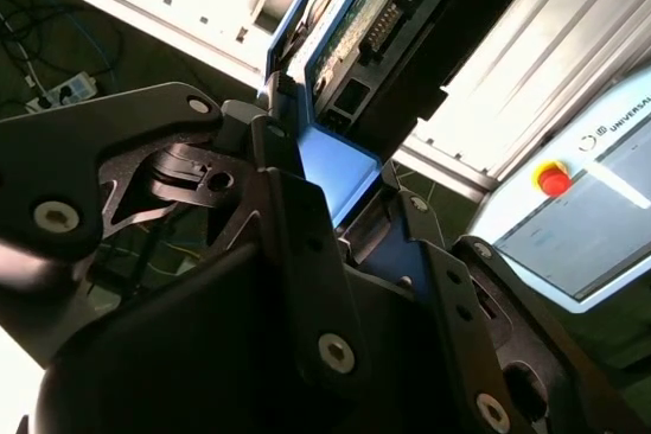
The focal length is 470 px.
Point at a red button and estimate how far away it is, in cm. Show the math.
Position in the image: (554, 182)
Edges: (543, 171), (565, 193)
Size in pixels = sqrt((565 - 543)**2 + (193 - 171)**2) = 31 px
Actual size ~ 3.1 cm
Distance = focal length * actual size / size in pixels = 470 * 3.1 / 31 = 47.0 cm
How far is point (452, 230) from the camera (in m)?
1.64
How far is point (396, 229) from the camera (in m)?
0.12
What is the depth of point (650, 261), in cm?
56.2
